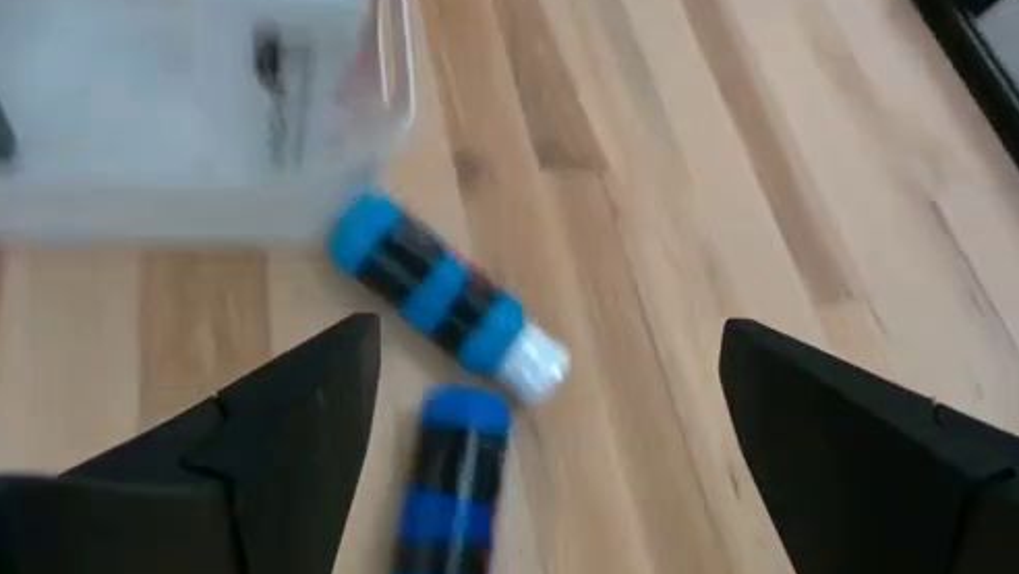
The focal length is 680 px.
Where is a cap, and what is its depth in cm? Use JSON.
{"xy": [537, 361], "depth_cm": 25.5}
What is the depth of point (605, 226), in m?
0.329
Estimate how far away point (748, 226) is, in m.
0.358
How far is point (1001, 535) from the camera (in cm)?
5.6
